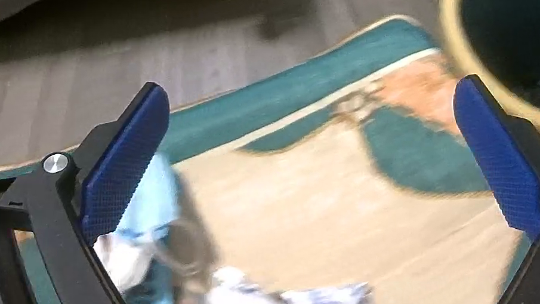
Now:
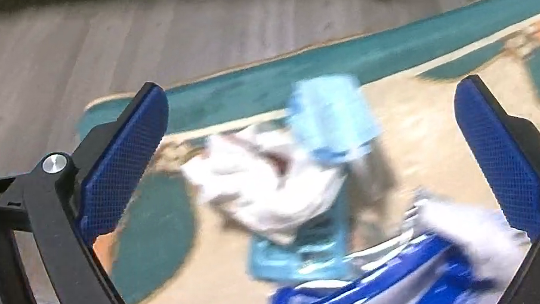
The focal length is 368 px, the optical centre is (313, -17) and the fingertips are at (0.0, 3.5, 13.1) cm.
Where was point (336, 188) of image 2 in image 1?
[145, 264]
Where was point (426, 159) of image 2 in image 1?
[244, 236]
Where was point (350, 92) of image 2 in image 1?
[160, 171]
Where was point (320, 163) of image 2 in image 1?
[127, 240]
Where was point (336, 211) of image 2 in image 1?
[156, 282]
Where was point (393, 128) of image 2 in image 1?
[212, 203]
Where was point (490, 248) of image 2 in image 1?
out of view
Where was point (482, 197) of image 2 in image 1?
[305, 275]
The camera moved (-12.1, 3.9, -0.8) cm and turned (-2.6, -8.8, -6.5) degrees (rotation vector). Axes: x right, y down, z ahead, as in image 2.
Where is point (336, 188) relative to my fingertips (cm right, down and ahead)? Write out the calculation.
Match in image 1: (145, 264)
Lens distortion: too large to triangulate
Depth by eye ~ 21.0 cm
Right of the camera ~ 1.5 cm
Down from the camera ~ 13.2 cm
From the fingertips = (right, down, depth) - fingertips = (1.5, 13.2, 21.0) - (0.0, 3.5, 13.1) = (1.5, 9.7, 7.9) cm
Would the fingertips close on that exact spot? no
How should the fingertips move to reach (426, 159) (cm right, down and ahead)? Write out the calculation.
Match in image 1: (244, 236)
Lens distortion: too large to triangulate
Depth by eye ~ 24.8 cm
Right of the camera ~ 8.7 cm
Down from the camera ~ 13.5 cm
From the fingertips = (right, down, depth) - fingertips = (8.7, 13.5, 24.8) - (0.0, 3.5, 13.1) = (8.7, 10.0, 11.7) cm
Would the fingertips close on that exact spot? no
